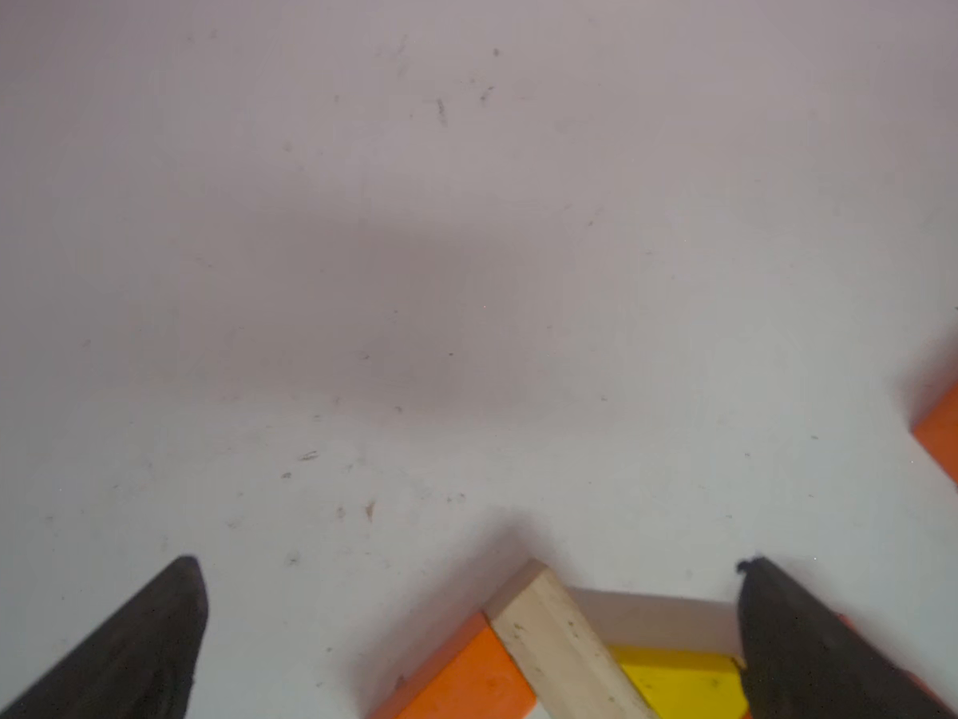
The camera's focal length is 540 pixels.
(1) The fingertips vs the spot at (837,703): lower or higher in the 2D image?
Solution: The fingertips are higher in the 2D image.
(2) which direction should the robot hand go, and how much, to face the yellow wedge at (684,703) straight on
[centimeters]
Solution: Slide 7.9 cm right and 12.2 cm down.
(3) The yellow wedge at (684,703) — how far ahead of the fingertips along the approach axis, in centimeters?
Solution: Looks like 4.5 cm.
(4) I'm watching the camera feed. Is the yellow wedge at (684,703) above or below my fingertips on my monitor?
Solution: The yellow wedge at (684,703) appears below the fingertips in the photo.
